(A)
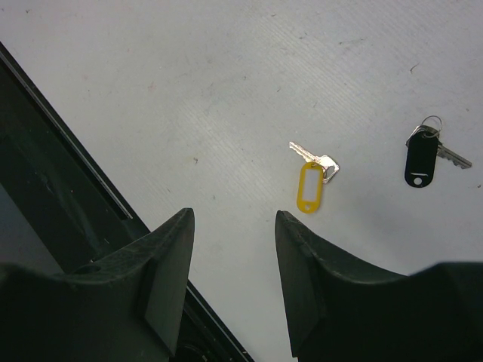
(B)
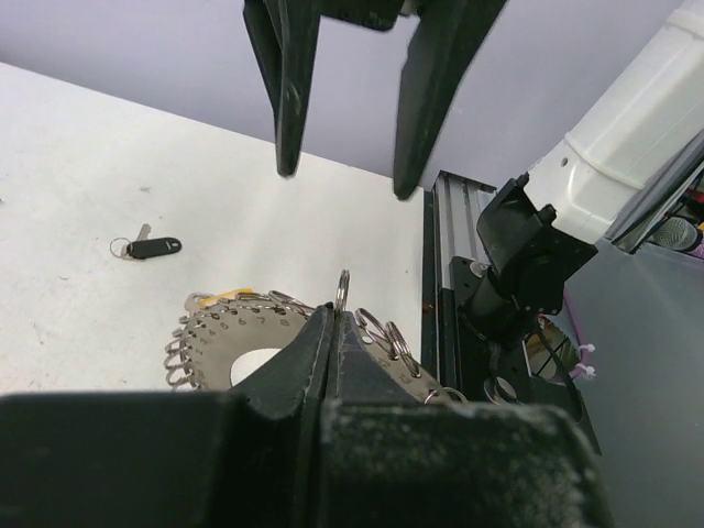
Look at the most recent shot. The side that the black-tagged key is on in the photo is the left.
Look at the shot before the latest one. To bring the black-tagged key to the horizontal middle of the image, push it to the left.
